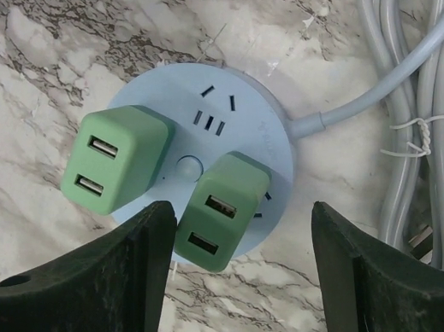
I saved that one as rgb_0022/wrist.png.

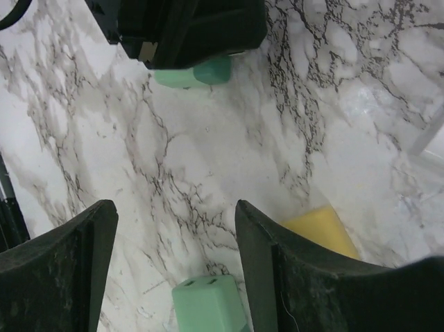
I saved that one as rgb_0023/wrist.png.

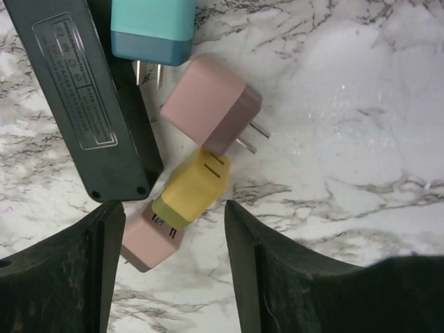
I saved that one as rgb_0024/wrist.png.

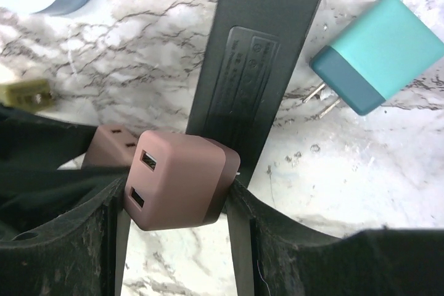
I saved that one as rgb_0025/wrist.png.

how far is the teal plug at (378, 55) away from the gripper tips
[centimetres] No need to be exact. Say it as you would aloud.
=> twelve centimetres
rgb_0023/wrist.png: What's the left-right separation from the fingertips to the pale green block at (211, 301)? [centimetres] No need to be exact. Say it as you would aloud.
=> two centimetres right
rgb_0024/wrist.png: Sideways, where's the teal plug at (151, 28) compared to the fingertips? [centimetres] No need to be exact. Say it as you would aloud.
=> one centimetre left
